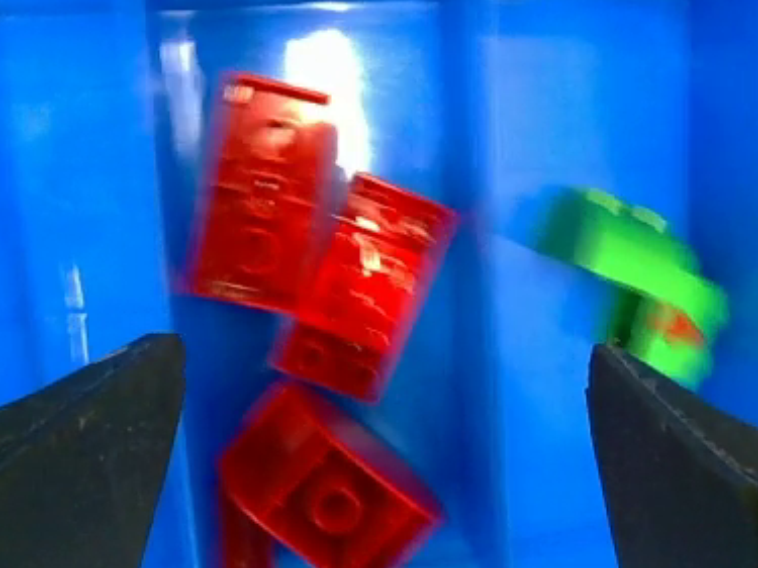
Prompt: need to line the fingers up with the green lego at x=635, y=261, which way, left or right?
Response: Hmm, right.

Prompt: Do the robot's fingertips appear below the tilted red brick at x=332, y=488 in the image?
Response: No.

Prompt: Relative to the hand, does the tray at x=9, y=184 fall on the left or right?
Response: From what I can see, left.

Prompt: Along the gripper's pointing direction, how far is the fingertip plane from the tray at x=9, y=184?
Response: 87 millimeters or so.

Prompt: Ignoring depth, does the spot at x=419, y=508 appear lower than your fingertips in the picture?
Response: Yes.

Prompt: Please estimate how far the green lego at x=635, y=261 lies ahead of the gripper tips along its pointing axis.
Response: Roughly 64 millimeters.

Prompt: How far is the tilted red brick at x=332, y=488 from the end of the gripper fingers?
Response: Estimated at 84 millimeters.

